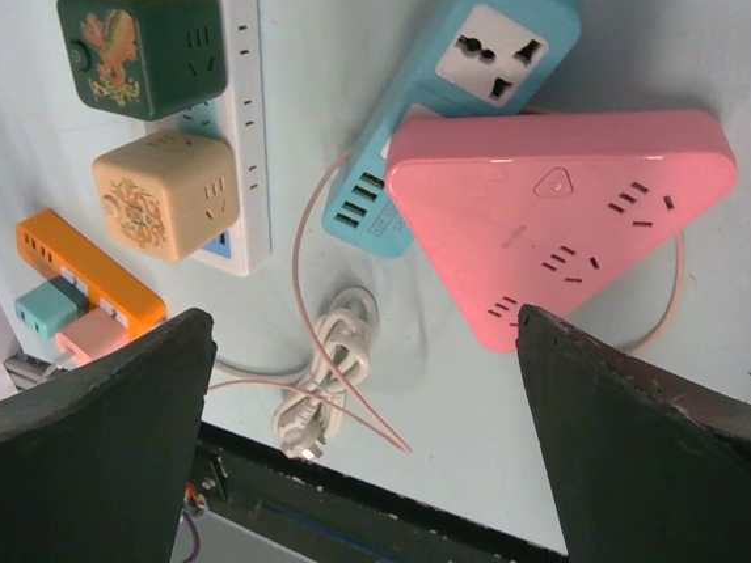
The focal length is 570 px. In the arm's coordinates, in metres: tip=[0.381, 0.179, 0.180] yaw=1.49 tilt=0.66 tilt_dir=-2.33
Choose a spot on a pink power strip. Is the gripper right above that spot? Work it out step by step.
Pink power strip: at (540, 199)
Spot straight below the gripper: (499, 187)
Offset right in the picture ~ 0.015 m
Offset up in the picture ~ -0.005 m
Picture right, in the arm's axes = (cos(yaw), sin(yaw)) = (cos(1.49), sin(1.49)) = (0.081, 0.997)
Picture up, in the arm's axes = (-sin(yaw), cos(yaw)) = (-0.997, 0.081)
Move = offset right * picture right + offset up * picture up = 0.015 * (0.081, 0.997) + (-0.005) * (-0.997, 0.081) = (0.006, 0.015) m
Target = tip + move = (0.381, 0.179) + (0.006, 0.015) = (0.387, 0.194) m
Length of the move = sqrt(0.006**2 + 0.015**2) = 0.016 m
Lined up (within 0.02 m)? 0.016 < 0.02, so yes
